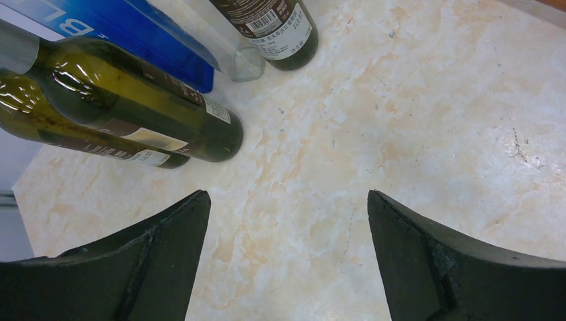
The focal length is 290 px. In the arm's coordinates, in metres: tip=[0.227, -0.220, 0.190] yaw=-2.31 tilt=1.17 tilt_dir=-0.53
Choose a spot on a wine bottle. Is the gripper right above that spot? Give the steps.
Wine bottle: at (30, 120)
Where the gripper would land: (361, 217)
Gap right in the image: about -0.248 m
Gap up in the image: about 0.082 m
Image right, in the arm's axes = (cos(yaw), sin(yaw)) = (cos(-2.31), sin(-2.31)) = (-0.674, -0.739)
Image up, in the arm's axes = (-sin(yaw), cos(yaw)) = (0.739, -0.674)
Move = gap right * image right + gap up * image up = -0.248 * (-0.674, -0.739) + 0.082 * (0.739, -0.674) = (0.228, 0.128) m
New position = tip + move = (0.227, -0.220) + (0.228, 0.128) = (0.455, -0.092) m
Distance to move = sqrt(0.228^2 + 0.128^2) = 0.261 m
Lined up (within 0.02 m)? 0.261 >= 0.02, so no
